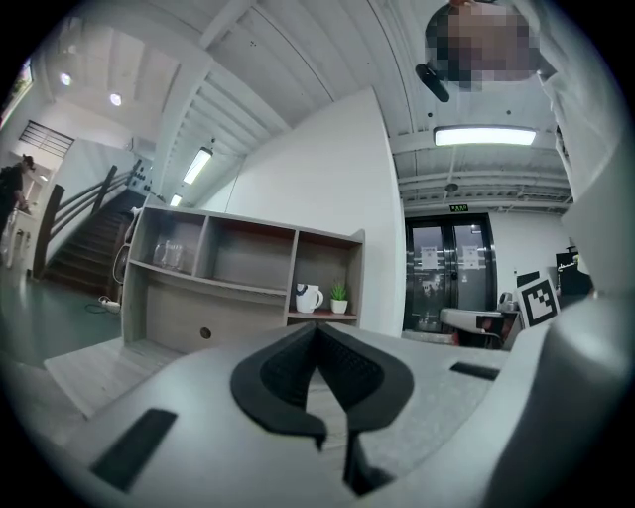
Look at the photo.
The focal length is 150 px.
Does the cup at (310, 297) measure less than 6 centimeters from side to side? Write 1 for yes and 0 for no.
0
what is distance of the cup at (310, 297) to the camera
Roughly 47.4 centimeters from the viewpoint.
